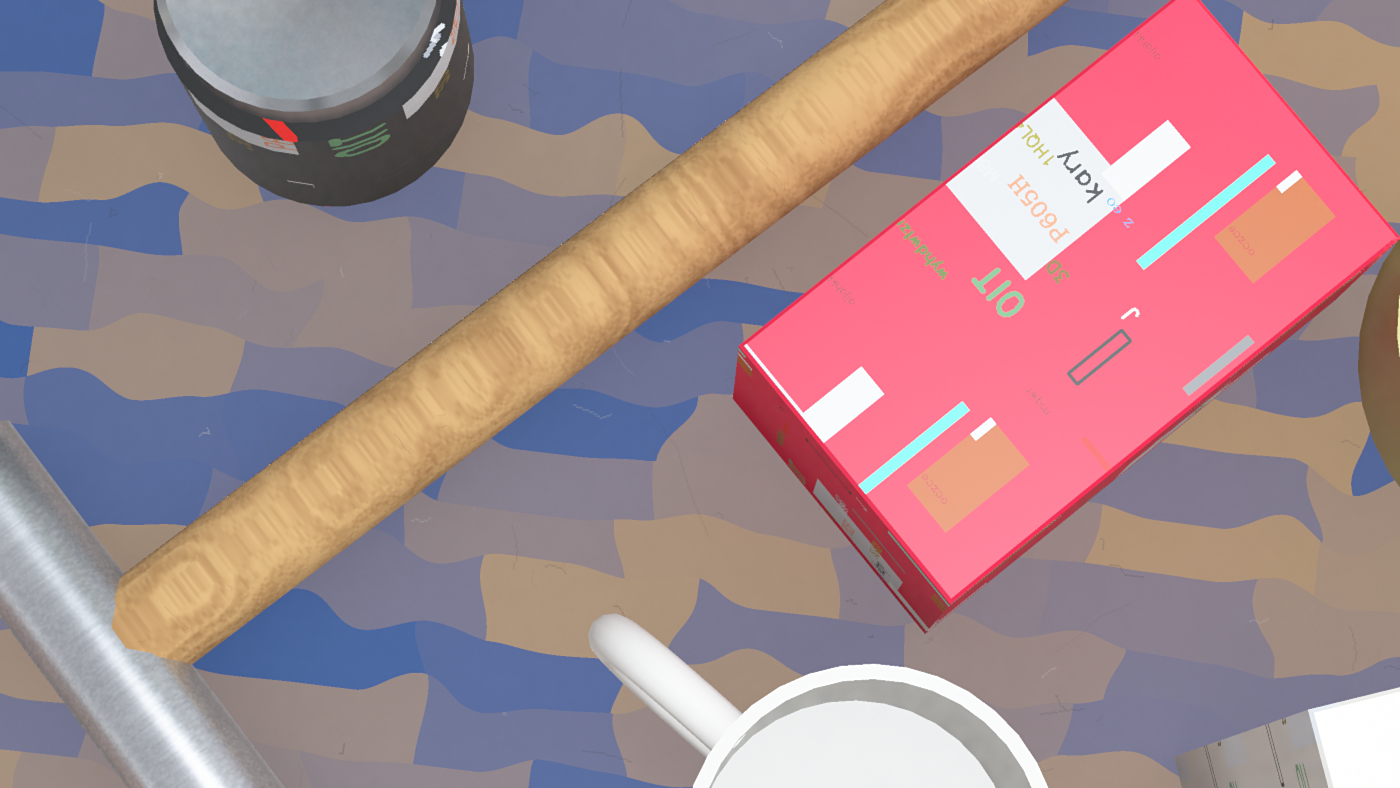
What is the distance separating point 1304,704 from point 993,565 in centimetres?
11.3

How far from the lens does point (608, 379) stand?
0.873 m

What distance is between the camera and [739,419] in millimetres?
872

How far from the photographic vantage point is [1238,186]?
79.7cm

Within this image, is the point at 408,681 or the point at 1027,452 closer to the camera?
the point at 1027,452

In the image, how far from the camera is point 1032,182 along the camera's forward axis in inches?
31.38

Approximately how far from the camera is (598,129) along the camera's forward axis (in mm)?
881

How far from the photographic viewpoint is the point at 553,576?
86.7 cm

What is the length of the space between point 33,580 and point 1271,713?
27.2 centimetres

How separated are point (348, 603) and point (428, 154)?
0.101m

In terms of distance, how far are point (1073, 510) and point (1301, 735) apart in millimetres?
156

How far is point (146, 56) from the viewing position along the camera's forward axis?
0.882 metres

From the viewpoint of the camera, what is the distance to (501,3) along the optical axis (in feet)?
2.902

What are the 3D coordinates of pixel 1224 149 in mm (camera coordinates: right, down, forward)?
(107, -50, 798)

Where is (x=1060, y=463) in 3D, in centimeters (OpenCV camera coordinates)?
(7.3, 1.4, 78.9)
